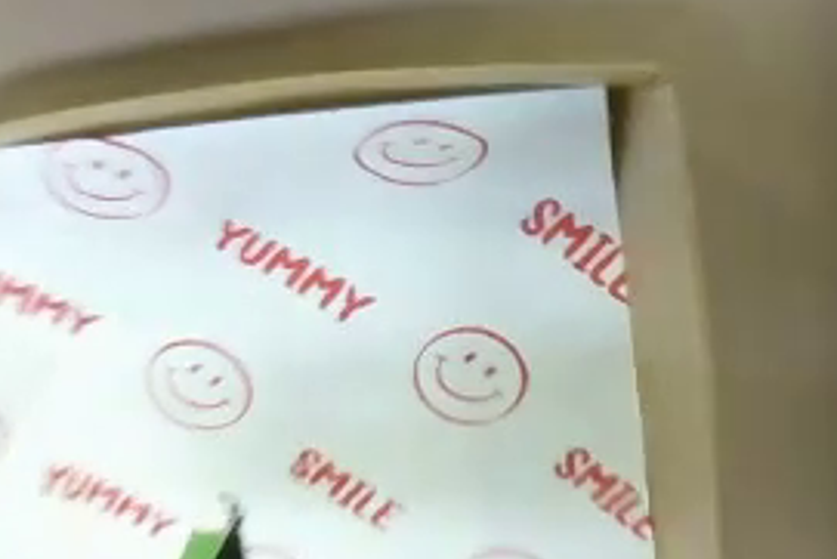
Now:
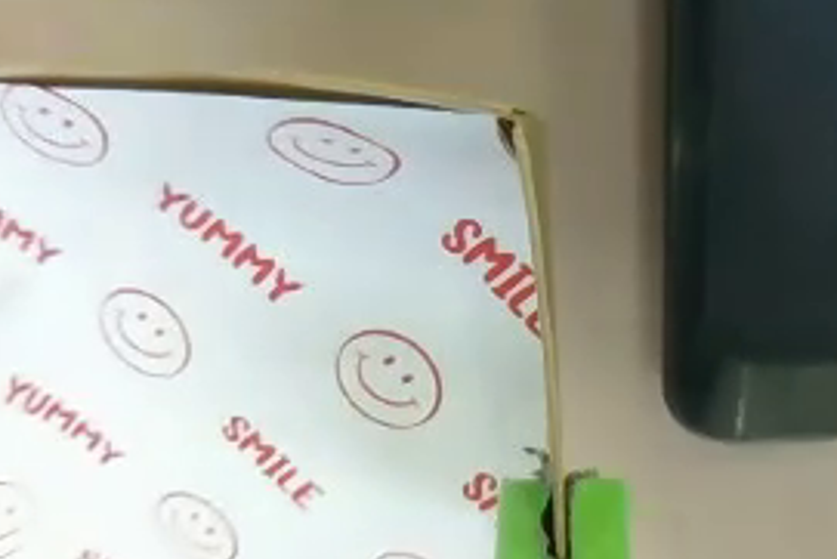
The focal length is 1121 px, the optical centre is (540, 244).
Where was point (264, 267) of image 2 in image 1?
moved
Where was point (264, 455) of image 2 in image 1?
moved
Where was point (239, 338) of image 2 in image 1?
moved
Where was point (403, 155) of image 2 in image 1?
moved
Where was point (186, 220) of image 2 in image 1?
moved
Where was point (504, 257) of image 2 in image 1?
moved
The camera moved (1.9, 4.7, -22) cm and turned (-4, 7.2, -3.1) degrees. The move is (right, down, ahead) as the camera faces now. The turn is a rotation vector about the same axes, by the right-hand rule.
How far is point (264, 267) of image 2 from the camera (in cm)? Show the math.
In image 1: it moved, so can't triangulate
Depth ≈ 14.4 cm
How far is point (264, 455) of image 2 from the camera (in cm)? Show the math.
In image 1: it moved, so can't triangulate
Depth ≈ 16.0 cm
